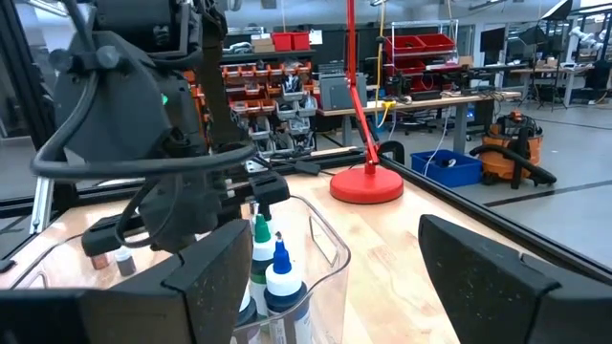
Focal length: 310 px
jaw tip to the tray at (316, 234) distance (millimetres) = 374
